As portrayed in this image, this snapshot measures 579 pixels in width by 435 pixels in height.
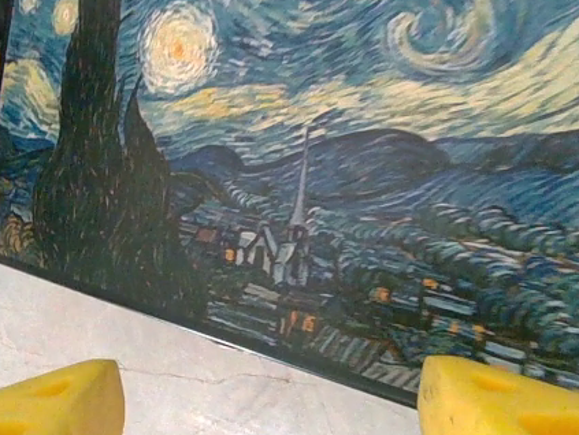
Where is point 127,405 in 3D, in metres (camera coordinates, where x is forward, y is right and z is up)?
(0.292, -0.087, -0.102)

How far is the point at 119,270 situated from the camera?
183mm

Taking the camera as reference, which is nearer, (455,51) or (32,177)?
(455,51)

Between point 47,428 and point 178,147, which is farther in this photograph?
point 178,147

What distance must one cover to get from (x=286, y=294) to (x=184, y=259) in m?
0.04

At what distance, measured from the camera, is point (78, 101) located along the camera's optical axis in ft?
0.62

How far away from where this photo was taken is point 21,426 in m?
0.07

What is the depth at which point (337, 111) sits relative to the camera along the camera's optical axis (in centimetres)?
15.1

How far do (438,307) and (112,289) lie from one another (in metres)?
0.11

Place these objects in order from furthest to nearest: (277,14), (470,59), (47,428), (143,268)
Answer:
(143,268)
(277,14)
(470,59)
(47,428)

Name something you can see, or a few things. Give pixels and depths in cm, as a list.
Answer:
- box lid (404,100): 14.4 cm

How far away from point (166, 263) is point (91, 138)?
0.05m

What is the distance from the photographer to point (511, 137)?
134mm

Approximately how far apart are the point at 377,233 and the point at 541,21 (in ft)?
0.22

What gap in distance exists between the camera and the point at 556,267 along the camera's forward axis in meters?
0.13

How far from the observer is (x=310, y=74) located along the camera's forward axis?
0.15 m

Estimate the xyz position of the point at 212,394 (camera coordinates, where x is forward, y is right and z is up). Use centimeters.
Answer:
(27.0, -3.8, -8.8)

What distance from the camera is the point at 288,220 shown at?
0.16 meters
